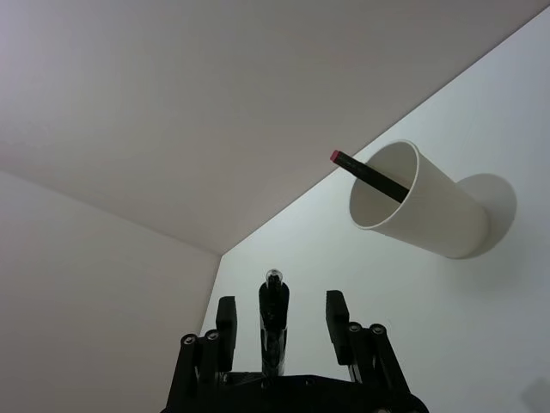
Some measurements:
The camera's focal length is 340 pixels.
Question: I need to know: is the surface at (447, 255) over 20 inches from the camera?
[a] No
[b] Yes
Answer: [a]

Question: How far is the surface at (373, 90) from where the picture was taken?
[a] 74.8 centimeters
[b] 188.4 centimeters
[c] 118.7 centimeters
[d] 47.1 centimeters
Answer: [d]

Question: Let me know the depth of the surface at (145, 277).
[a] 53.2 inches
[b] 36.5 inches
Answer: [b]

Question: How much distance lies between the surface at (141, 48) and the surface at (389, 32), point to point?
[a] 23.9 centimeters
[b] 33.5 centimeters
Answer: [b]

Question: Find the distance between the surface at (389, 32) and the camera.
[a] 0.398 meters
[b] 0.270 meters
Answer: [a]

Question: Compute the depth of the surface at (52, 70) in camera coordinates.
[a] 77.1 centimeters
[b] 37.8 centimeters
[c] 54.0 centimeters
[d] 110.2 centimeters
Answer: [c]

